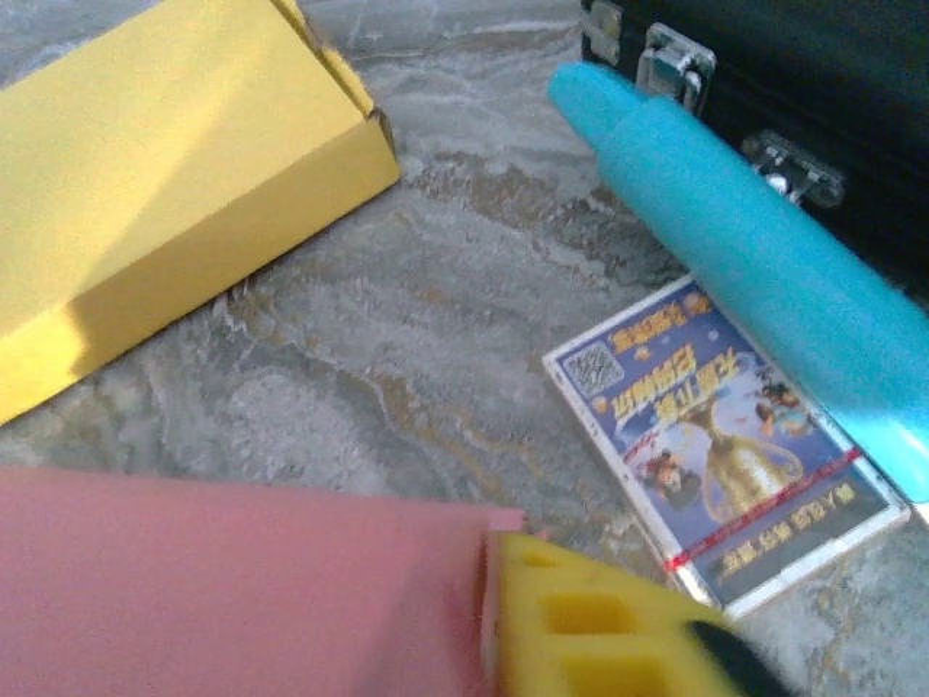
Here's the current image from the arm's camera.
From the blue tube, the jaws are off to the left as seen in the photo.
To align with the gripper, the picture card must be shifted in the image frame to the left.
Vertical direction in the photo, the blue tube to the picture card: down.
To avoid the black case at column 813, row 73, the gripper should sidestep left.
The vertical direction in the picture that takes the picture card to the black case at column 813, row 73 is up.
